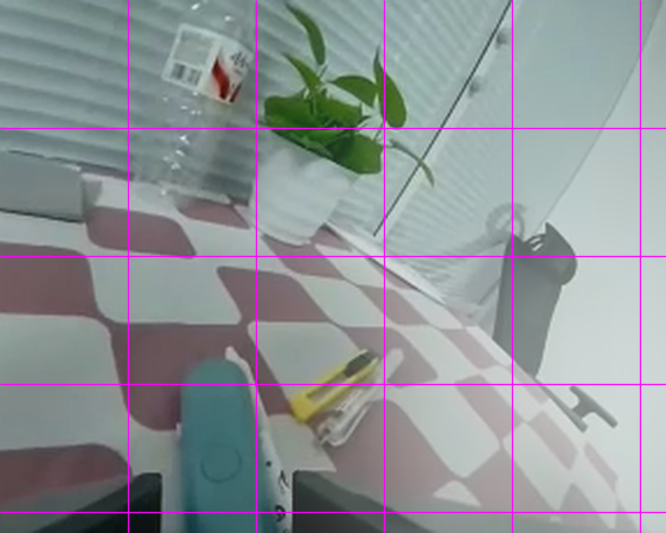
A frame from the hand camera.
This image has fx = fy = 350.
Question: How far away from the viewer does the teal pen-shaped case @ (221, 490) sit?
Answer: 9.0 centimetres

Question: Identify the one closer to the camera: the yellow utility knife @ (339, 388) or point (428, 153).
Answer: the yellow utility knife @ (339, 388)

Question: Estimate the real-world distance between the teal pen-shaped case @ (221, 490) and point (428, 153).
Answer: 67.5 centimetres

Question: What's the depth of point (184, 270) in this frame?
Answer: 22.7 centimetres

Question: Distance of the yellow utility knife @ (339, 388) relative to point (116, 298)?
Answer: 13.8 centimetres

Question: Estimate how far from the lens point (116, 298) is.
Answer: 16.6 centimetres

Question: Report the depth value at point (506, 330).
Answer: 124.8 centimetres

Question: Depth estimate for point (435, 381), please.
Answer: 29.2 centimetres

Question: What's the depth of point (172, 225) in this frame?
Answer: 27.6 centimetres

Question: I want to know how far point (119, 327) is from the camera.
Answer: 14.9 centimetres

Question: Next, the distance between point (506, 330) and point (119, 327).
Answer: 133.3 centimetres

